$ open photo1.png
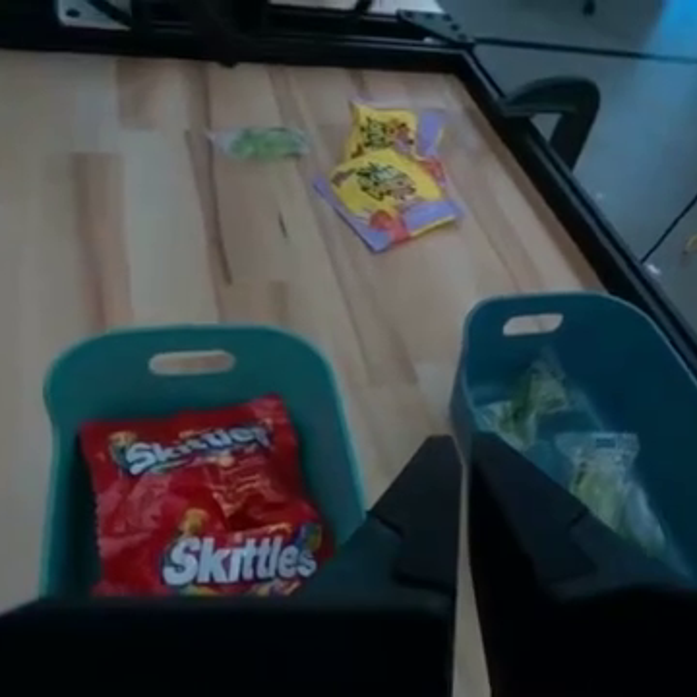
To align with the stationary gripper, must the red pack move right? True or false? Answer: true
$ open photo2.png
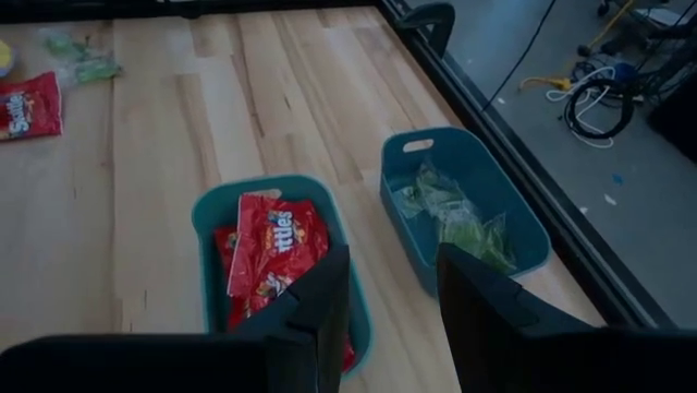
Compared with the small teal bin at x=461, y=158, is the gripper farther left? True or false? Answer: true
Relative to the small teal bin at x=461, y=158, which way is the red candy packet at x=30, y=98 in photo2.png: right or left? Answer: left
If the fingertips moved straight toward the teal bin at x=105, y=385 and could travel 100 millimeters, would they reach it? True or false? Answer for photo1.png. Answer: false
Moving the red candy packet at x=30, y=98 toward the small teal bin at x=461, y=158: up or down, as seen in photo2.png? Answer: down
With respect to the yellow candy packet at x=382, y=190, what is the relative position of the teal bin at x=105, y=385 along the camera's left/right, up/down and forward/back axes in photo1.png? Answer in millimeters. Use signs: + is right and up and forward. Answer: [-107, -121, -173]
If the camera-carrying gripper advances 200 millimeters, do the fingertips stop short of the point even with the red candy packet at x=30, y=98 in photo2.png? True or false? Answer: true
